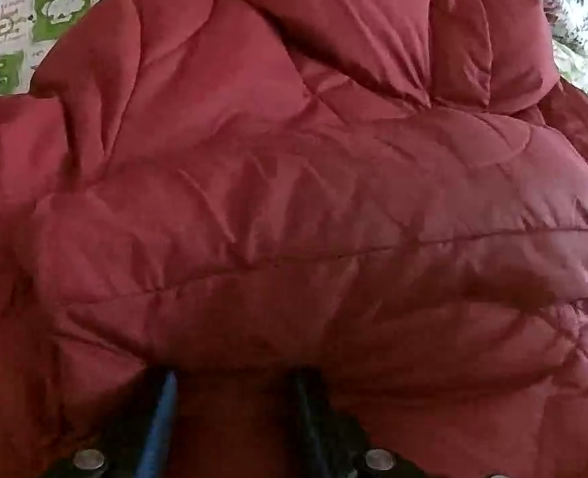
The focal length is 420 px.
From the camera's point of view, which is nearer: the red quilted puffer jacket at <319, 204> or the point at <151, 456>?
The point at <151, 456>.
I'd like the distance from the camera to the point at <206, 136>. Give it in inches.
Approximately 5.9 inches.
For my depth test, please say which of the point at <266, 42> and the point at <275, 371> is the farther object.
The point at <266, 42>.
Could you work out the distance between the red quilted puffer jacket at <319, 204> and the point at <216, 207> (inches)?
Approximately 1.1 inches.
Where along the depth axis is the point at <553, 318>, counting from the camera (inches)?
Approximately 4.6 inches.
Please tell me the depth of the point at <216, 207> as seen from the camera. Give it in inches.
Approximately 4.2 inches.
